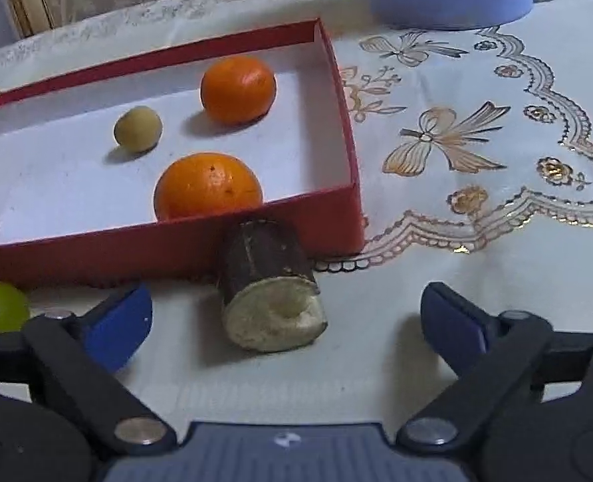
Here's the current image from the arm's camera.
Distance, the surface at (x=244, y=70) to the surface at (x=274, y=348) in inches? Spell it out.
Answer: seven inches
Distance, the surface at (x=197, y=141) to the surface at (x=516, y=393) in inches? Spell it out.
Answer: ten inches
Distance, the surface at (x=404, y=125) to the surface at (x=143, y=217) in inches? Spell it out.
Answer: six inches
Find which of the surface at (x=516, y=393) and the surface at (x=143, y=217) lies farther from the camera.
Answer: the surface at (x=143, y=217)
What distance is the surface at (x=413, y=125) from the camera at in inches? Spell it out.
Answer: ten inches
